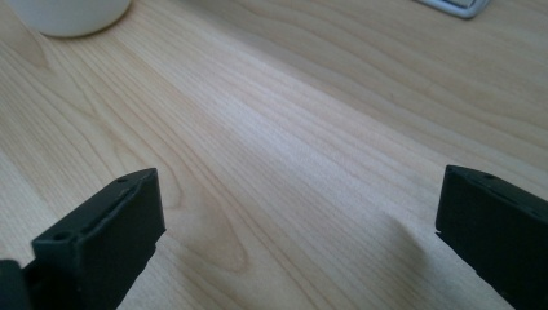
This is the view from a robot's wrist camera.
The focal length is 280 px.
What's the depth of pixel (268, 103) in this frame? approximately 138 mm
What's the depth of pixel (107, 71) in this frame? approximately 151 mm
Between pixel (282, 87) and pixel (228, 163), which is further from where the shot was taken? pixel (282, 87)
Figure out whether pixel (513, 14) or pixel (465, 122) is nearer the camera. pixel (465, 122)
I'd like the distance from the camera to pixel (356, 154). approximately 123 mm
